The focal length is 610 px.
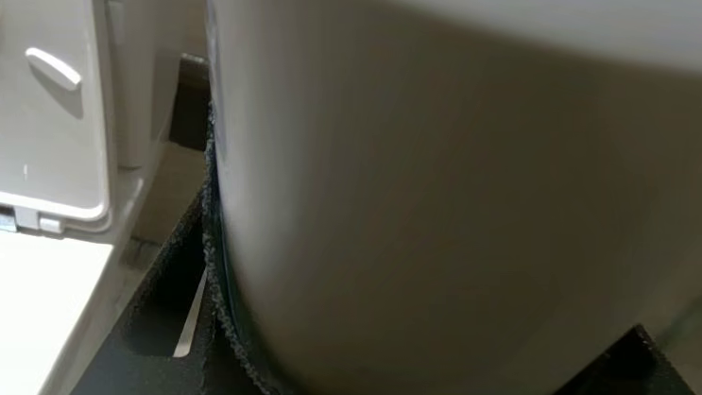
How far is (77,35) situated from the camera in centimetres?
43.7

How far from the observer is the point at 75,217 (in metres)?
0.54

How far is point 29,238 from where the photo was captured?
55.0 centimetres

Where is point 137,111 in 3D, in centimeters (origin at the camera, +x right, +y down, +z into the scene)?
(-19.1, -7.6, 53.7)

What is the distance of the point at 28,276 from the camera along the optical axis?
52.7 cm

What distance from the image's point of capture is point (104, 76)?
18.32 inches

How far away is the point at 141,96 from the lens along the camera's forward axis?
53.1 centimetres

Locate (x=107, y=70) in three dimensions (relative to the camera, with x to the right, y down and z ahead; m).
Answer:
(-0.190, -0.099, 0.466)

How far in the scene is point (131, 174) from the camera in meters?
0.58

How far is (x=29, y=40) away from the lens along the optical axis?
436mm

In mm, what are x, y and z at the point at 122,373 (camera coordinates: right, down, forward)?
(-29, 22, 74)

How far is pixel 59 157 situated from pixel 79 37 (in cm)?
11.4

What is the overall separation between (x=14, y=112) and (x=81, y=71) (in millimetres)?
73

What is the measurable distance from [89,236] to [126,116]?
0.12m

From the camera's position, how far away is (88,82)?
0.46 meters
